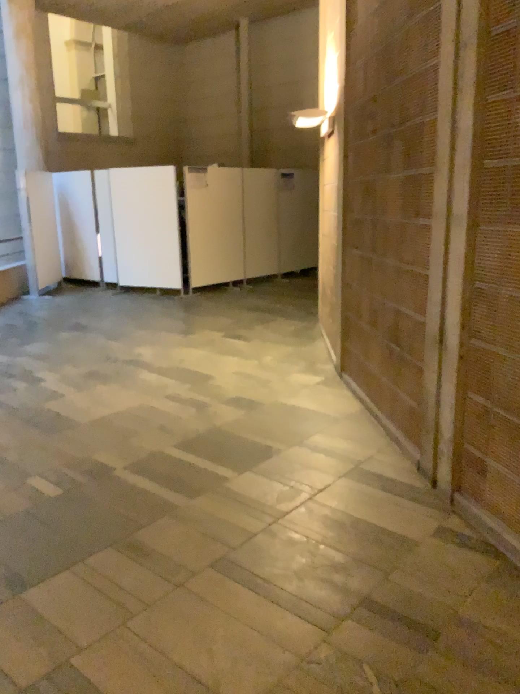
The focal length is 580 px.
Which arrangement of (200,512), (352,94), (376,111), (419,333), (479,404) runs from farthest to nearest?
(352,94)
(376,111)
(419,333)
(200,512)
(479,404)

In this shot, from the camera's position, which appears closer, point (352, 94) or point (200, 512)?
point (200, 512)

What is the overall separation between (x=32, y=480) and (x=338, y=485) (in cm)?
164

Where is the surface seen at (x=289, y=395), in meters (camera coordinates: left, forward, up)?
(-0.23, 4.36, -0.42)

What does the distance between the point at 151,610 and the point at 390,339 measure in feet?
7.16

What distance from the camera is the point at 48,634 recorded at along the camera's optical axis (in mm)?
2031

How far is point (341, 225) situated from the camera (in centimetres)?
474

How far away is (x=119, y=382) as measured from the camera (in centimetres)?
468

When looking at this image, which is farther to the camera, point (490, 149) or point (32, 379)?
point (32, 379)

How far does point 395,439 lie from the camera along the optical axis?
3.56 meters

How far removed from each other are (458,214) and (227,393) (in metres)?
2.34

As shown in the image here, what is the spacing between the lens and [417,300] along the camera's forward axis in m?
3.15

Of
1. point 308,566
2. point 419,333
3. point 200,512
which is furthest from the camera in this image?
point 419,333

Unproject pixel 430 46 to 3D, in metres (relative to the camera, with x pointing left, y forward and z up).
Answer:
(-0.82, 2.77, 1.40)

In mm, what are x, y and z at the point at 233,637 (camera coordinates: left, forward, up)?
(89, 2000, -1024)

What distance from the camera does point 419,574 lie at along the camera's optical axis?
2.31m

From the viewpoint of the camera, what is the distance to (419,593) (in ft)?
7.23

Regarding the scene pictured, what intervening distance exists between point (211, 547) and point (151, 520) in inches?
14.7

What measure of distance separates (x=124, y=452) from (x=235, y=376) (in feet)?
4.91

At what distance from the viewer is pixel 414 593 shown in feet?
7.23

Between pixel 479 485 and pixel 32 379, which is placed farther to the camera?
pixel 32 379

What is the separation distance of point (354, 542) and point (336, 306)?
2.70 m

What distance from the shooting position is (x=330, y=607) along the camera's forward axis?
2.14m
